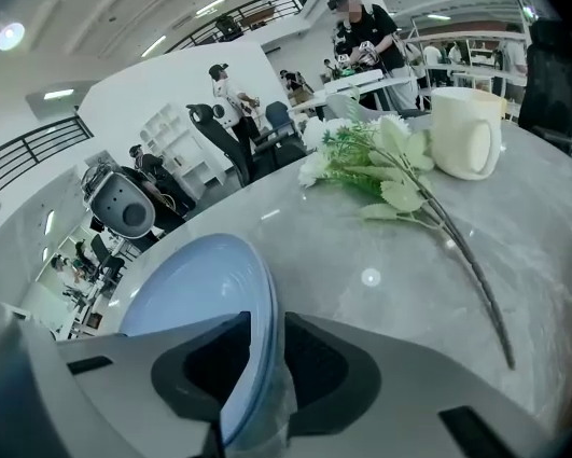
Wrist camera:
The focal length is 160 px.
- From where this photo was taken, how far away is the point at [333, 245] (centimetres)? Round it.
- Approx. 16 cm.
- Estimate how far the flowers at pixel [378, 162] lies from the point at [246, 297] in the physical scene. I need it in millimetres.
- Approx. 188 mm.
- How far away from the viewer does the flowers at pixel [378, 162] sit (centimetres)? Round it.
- Approx. 15 cm.
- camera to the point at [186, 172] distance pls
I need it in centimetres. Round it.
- Approx. 274 cm.
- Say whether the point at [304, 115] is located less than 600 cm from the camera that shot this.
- Yep.
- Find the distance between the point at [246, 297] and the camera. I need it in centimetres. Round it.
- Approx. 13 cm.
